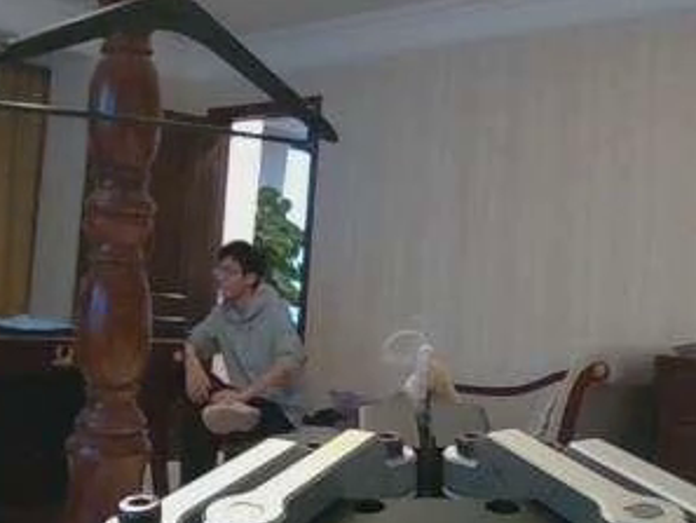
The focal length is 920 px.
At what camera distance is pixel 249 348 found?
13.392 feet

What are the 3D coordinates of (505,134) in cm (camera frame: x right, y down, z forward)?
(73.2, -59.3, 424.1)

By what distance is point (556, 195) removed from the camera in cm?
404.3

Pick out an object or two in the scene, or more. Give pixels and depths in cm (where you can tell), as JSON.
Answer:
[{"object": "coat stand", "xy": [120, 247], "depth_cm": 100.7}, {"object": "clothes hanger", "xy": [176, 12]}]

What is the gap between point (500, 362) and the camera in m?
4.17

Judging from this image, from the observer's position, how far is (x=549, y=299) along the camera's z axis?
4.03m

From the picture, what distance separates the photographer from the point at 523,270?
4.13 meters

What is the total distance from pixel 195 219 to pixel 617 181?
8.602 feet

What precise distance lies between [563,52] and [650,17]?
41.8 centimetres

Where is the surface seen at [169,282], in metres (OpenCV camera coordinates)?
(-1.025, 0.116, 5.343)

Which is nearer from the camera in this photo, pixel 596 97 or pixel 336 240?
pixel 596 97

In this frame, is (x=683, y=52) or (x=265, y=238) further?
(x=265, y=238)

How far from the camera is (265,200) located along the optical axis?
17.567 ft

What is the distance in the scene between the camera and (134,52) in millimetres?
1001

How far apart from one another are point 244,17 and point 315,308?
161.6 centimetres

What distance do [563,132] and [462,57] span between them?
0.69 meters

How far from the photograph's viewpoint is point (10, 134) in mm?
5543

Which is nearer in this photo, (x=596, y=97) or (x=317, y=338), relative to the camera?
(x=596, y=97)
